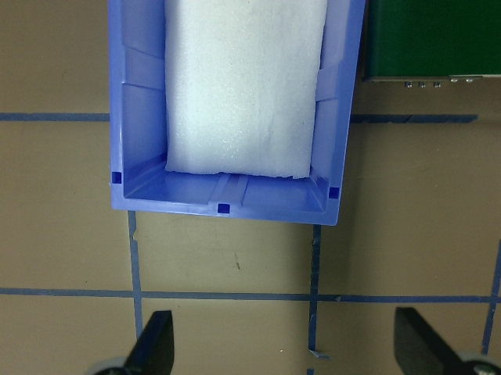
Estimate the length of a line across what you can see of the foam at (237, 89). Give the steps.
True size ≈ 16.0 cm
Edge pixels: (166, 89), (315, 89)
Size in the image = 315 - 166 = 149 px
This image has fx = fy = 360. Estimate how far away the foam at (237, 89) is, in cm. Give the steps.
Distance from the camera = focal length × true size / size in the image = 360 × 16.0 / 149 = 38.7 cm
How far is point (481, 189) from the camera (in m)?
0.450
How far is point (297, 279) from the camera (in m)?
0.482
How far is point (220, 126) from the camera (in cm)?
40.0
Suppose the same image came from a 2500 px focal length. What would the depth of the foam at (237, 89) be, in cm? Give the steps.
Distance from the camera = focal length × true size / size in the image = 2500 × 16.0 / 149 = 268.5 cm
